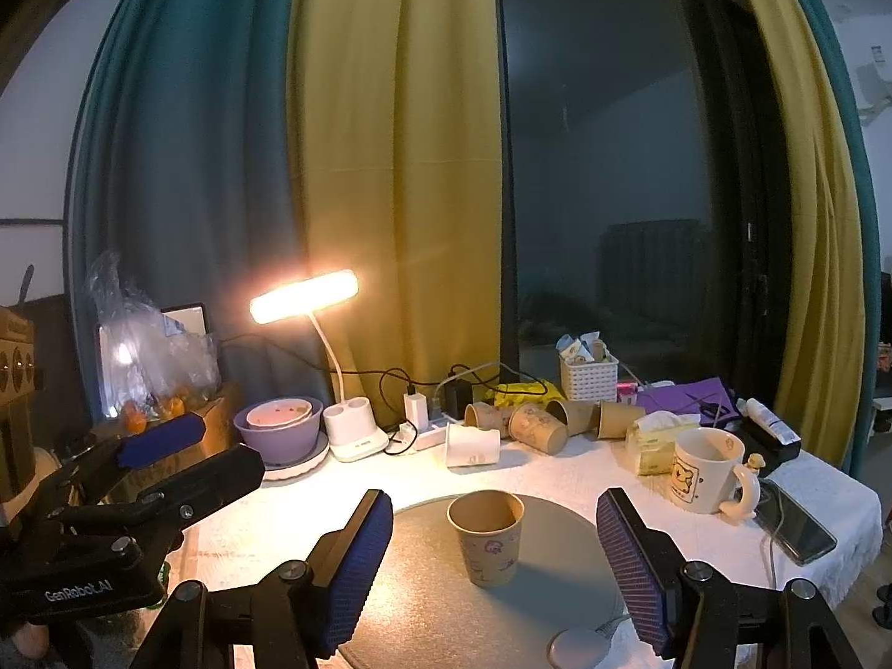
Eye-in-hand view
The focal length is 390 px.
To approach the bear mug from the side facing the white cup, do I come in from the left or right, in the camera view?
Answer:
left
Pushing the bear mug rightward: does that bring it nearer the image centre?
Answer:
no
